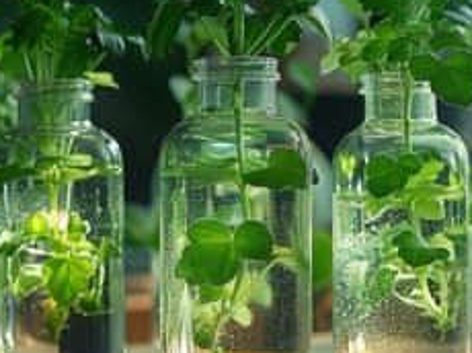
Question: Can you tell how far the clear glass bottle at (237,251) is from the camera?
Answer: around 105.6 cm

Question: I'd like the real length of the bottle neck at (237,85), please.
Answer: around 3.6 cm

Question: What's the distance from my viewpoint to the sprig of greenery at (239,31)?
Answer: around 111.0 cm

